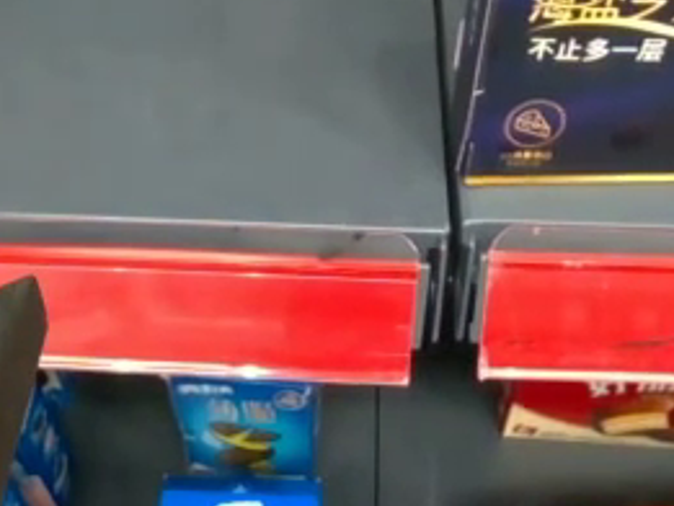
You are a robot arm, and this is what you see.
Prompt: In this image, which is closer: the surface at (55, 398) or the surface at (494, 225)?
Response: the surface at (494, 225)

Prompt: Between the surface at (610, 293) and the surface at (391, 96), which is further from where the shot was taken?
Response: the surface at (391, 96)

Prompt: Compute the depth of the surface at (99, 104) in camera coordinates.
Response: 301 mm

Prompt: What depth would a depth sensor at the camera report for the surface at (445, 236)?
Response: 277 mm

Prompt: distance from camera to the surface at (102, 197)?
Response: 271 mm

